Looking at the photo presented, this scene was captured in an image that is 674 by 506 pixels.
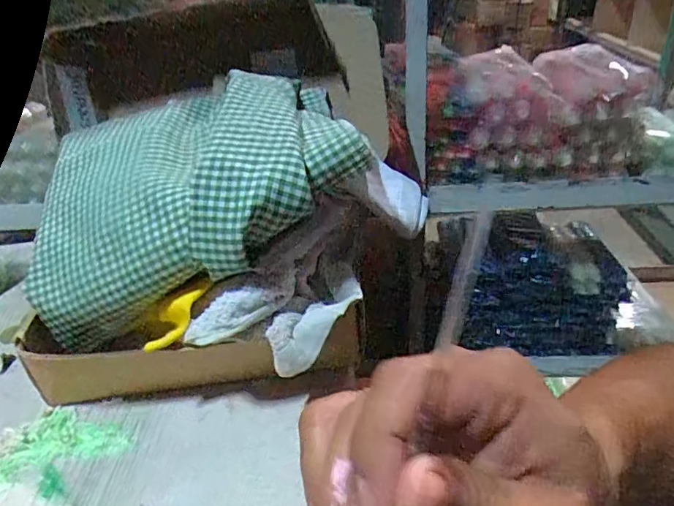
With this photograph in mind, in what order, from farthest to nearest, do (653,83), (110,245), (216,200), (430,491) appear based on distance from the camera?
1. (653,83)
2. (110,245)
3. (216,200)
4. (430,491)

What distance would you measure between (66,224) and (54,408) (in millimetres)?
152

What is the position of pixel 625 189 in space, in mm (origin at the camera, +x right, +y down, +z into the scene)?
(376, -83, 666)

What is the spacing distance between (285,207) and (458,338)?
0.568 metres

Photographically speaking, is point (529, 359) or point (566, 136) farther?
point (529, 359)

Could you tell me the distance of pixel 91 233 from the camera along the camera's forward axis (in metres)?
0.394

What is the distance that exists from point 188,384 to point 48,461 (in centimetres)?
11.0

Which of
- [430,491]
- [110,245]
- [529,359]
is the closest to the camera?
[430,491]

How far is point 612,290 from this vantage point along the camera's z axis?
0.761 m

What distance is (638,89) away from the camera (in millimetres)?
624

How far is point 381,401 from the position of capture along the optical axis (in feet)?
0.529

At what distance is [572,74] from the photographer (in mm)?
622

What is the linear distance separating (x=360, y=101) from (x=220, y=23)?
7.52 inches

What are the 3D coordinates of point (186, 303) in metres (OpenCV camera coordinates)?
(-0.112, 0.037, 0.379)

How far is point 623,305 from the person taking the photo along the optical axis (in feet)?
2.541

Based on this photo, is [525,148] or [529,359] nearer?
[525,148]

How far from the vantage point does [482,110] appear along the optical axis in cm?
62.7

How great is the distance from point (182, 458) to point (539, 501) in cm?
28.0

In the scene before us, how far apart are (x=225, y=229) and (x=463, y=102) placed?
16.06 inches

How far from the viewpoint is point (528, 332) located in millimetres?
802

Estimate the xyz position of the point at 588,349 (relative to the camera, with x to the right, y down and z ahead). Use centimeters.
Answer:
(40.0, 15.4, 81.3)

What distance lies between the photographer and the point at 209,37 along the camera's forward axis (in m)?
0.593

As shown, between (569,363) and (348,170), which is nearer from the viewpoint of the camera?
(348,170)
